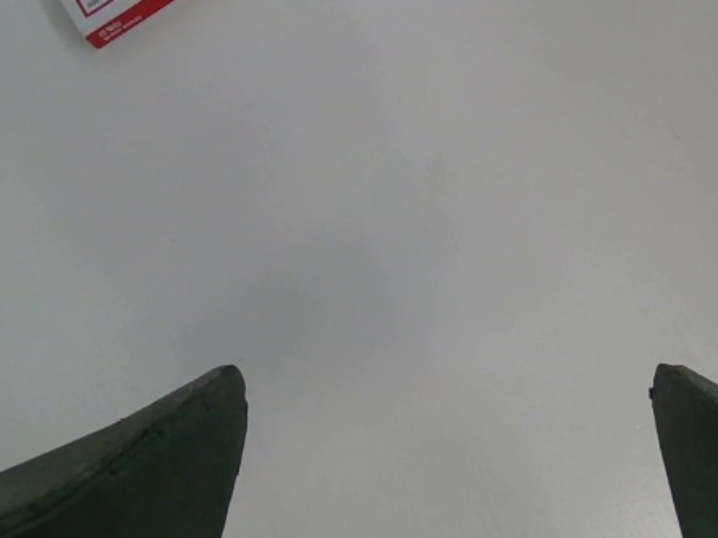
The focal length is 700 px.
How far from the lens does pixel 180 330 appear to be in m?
0.313

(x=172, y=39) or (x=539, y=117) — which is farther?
(x=172, y=39)

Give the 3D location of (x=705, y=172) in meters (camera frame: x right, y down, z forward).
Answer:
(0.142, -0.040, 0.271)

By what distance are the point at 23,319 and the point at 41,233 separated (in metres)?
0.039

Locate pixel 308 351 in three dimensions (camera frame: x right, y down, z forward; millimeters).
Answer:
(-20, 35, 300)

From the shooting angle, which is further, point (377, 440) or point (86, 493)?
point (377, 440)

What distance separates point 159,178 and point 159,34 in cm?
6.4

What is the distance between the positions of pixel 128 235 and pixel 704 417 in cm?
26.5

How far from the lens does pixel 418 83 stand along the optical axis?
300mm

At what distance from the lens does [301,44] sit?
312 mm

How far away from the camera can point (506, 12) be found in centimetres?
29.4

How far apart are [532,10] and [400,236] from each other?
0.364 feet

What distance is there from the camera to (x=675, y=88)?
27.7 cm

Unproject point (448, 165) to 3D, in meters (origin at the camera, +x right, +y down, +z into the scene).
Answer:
(0.038, -0.043, 0.294)

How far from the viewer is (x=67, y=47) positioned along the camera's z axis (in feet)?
1.098

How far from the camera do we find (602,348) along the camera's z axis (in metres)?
0.274

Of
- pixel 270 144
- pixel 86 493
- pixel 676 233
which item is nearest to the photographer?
pixel 86 493

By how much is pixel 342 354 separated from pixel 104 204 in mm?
125

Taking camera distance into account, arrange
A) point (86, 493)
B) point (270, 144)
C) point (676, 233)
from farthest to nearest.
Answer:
point (270, 144)
point (676, 233)
point (86, 493)

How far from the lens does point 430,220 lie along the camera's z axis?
0.294 metres

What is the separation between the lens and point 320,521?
293mm

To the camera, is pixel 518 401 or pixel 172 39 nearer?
pixel 518 401

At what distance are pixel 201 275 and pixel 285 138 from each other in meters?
0.069
